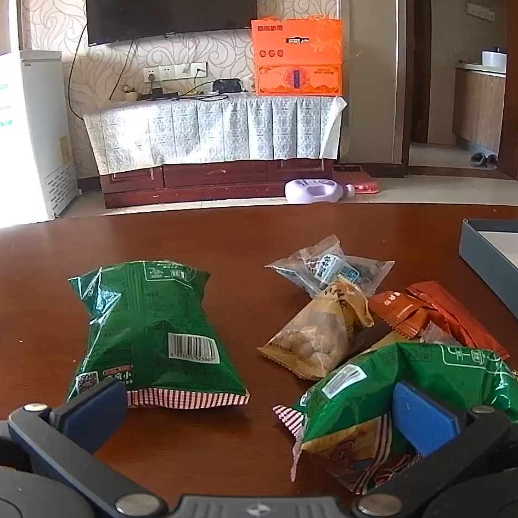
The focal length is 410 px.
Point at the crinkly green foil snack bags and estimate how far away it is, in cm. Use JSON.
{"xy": [152, 327], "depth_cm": 25.6}
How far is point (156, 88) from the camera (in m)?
2.01
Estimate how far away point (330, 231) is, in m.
0.49
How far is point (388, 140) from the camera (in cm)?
225.1
